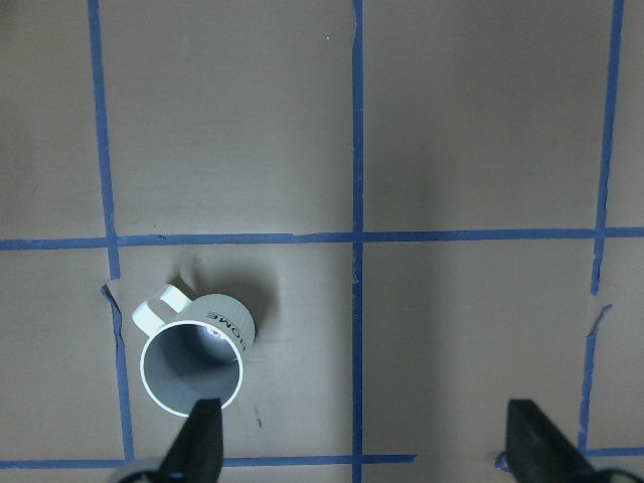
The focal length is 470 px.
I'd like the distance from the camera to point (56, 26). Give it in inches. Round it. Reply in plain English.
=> Roughly 17 inches from the viewpoint.
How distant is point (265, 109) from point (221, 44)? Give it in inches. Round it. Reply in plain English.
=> Approximately 3 inches.
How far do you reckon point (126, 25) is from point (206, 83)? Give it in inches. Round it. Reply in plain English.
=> They're about 3 inches apart.
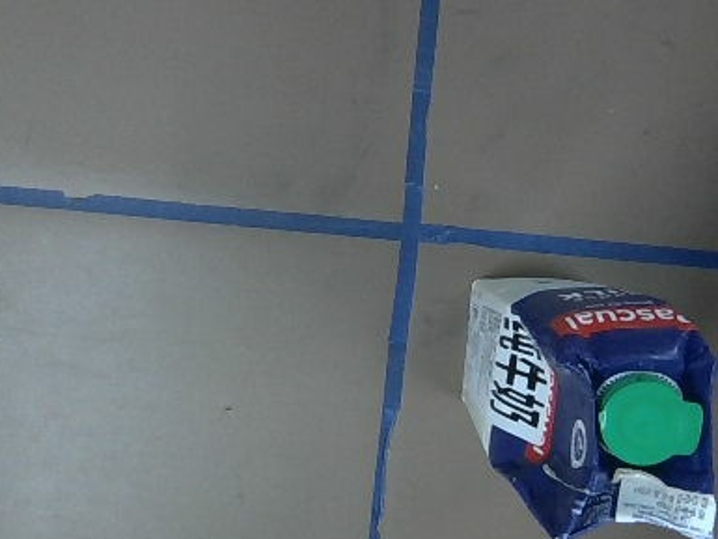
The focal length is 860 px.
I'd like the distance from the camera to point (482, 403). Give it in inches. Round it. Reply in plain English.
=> Roughly 16 inches from the viewpoint.
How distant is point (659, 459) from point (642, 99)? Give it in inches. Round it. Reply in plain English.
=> Approximately 10 inches.
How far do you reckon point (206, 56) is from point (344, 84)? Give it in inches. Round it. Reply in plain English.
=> They're about 3 inches apart.
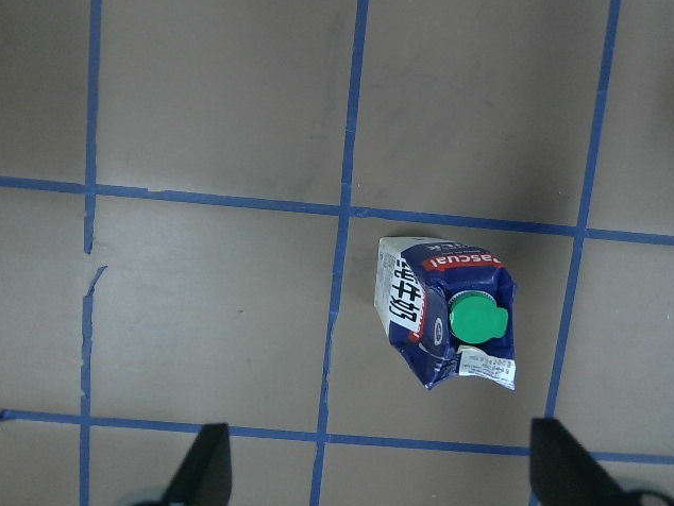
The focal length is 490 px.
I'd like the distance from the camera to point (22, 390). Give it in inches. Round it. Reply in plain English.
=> Roughly 20 inches from the viewpoint.
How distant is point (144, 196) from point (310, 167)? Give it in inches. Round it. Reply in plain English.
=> Approximately 6 inches.
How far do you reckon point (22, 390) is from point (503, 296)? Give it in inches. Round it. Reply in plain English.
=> They're about 19 inches apart.
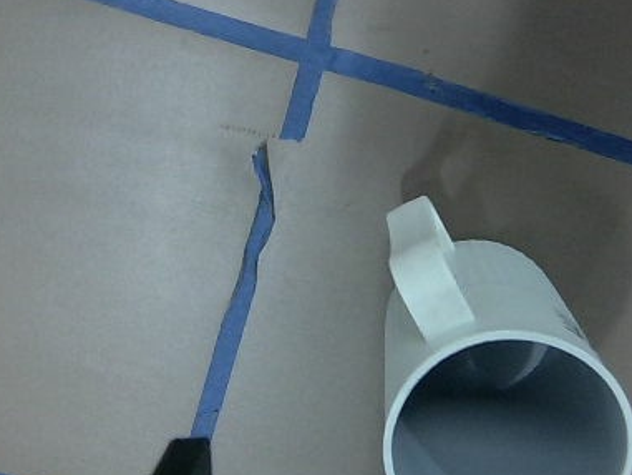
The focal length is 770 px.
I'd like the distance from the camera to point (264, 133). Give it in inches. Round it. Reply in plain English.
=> Roughly 12 inches from the viewpoint.
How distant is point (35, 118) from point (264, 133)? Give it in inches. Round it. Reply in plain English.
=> Approximately 4 inches.
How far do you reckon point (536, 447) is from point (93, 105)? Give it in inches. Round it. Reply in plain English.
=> They're about 9 inches apart.
